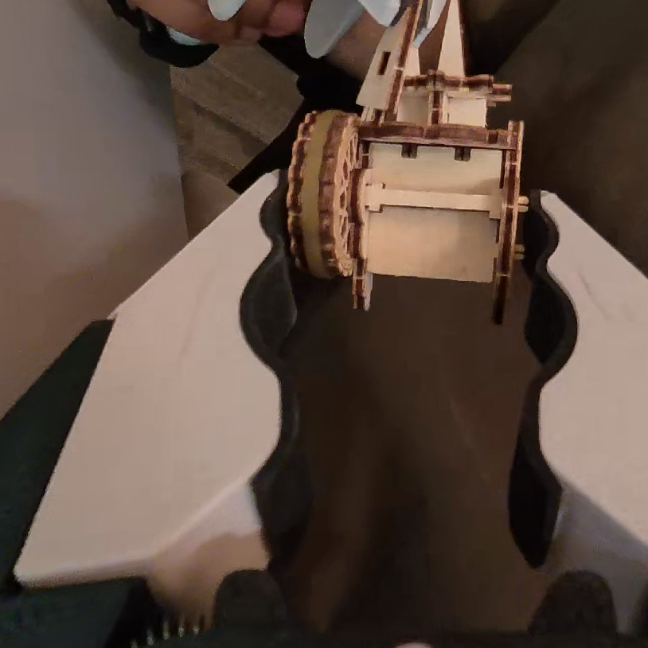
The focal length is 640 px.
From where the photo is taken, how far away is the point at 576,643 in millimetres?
54

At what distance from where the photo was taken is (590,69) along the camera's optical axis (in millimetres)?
254

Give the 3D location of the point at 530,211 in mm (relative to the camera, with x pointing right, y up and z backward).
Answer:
(42, 23, -120)

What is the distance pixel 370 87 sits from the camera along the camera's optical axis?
0.125 metres

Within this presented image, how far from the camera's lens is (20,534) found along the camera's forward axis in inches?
2.89

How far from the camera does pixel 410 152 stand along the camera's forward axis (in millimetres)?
125

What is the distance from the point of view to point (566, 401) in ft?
0.255

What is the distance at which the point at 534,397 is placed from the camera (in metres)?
0.080

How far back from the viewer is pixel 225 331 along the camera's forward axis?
3.72 inches

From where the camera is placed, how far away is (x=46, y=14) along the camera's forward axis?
0.810 ft
